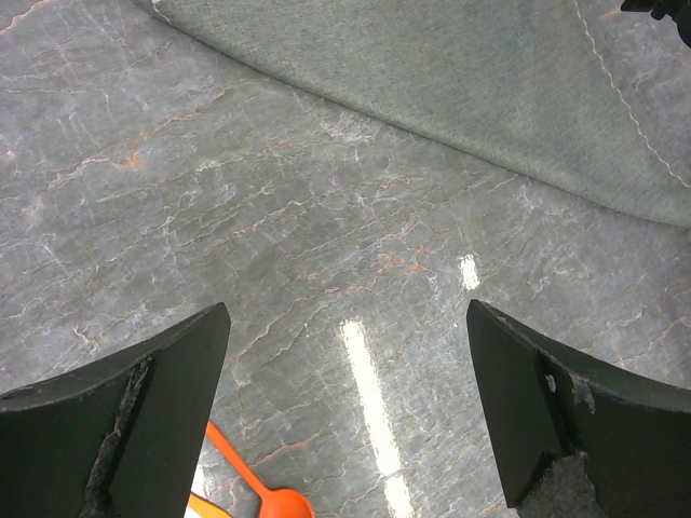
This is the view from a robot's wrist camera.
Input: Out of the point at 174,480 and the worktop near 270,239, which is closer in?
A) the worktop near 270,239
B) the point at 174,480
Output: B
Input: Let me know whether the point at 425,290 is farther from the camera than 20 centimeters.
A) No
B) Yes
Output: B
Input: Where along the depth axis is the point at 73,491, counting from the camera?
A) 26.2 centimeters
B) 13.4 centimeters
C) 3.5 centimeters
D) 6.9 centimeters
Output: D
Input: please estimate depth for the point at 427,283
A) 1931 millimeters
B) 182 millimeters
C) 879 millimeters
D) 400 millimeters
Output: D
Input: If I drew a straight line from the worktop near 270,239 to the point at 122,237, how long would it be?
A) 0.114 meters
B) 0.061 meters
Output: A
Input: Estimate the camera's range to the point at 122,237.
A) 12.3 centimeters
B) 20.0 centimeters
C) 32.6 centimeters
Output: C
